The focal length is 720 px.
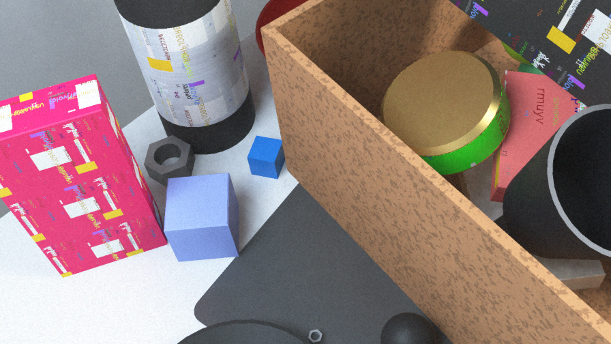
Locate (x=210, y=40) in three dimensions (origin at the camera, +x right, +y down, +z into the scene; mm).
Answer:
(-74, -103, 560)

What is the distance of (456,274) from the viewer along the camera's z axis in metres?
0.458

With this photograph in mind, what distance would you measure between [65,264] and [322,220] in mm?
213

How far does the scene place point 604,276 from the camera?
1.745 feet

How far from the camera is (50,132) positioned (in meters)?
0.468

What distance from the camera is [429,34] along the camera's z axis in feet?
2.069

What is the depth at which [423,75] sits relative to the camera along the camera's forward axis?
1.639ft

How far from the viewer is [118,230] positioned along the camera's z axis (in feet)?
1.871

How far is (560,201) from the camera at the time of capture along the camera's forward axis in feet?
1.520

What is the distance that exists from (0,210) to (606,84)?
2.671 feet

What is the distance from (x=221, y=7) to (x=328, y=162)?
0.478 ft

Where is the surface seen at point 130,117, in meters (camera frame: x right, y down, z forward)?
(-0.261, -0.082, 1.071)

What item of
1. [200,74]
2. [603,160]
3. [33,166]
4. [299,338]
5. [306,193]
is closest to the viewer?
[603,160]

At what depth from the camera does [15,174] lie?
48.7 cm

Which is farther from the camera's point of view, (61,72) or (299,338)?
(61,72)

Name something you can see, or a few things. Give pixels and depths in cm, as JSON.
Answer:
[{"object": "nut", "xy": [312, 334], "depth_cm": 54.5}, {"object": "block", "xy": [202, 217], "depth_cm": 55.9}, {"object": "box", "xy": [75, 177], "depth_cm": 50.8}]

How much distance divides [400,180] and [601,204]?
0.129 metres

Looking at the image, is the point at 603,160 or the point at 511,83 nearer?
the point at 603,160
